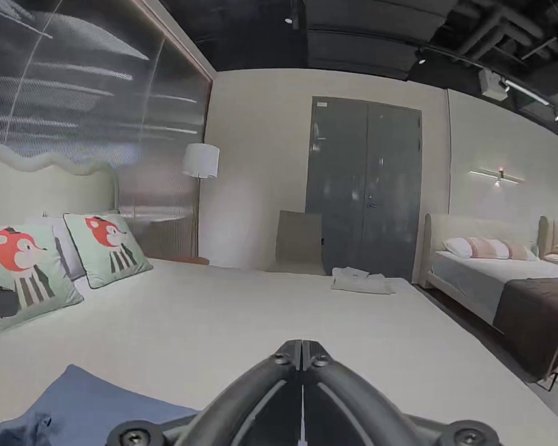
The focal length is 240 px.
1. Depth estimate for the surface at (365,150), please. (Unit: metres) Just the number.
2.7
2. Between the surface at (455,84) and the surface at (468,370), which is further from where the shot was taken?
surface at (455,84)
3. How far away from the viewer does the surface at (441,89) sit? (Unit: metres) Just the number.
2.5
4. how far away is the surface at (228,162) from the camera in this shot
(Unit: metres) Just the number.
2.9
